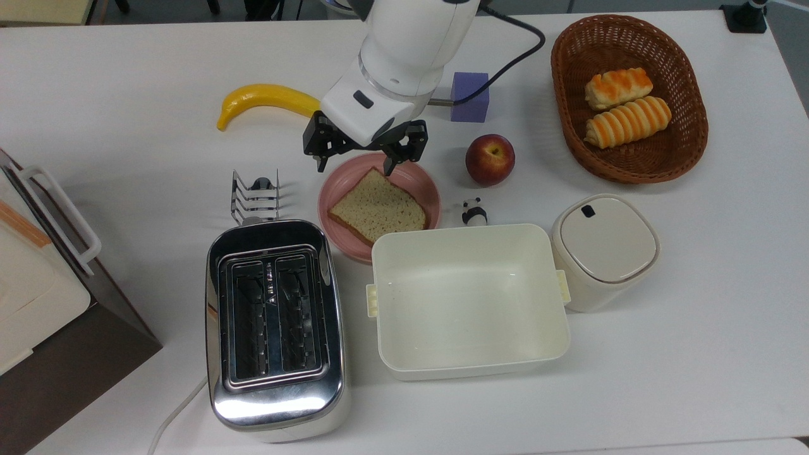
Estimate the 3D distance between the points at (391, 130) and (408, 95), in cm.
7.4
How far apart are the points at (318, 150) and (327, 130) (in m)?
0.043
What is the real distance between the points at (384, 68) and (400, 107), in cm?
4.2
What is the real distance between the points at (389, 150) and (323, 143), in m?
0.083
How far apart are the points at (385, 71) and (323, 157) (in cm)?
19.6
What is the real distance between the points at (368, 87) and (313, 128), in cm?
12.7
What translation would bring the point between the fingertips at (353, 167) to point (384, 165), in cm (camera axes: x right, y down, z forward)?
4.1, -0.4, 1.3
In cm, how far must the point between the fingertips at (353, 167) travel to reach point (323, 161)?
5.6
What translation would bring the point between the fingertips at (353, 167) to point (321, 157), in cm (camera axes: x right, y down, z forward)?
-3.7, -0.7, -4.4
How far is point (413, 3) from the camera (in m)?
0.469
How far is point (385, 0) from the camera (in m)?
0.492
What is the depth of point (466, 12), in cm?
48.0
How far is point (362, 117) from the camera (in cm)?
55.5
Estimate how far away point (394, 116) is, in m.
0.570
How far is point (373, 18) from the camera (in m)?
0.521
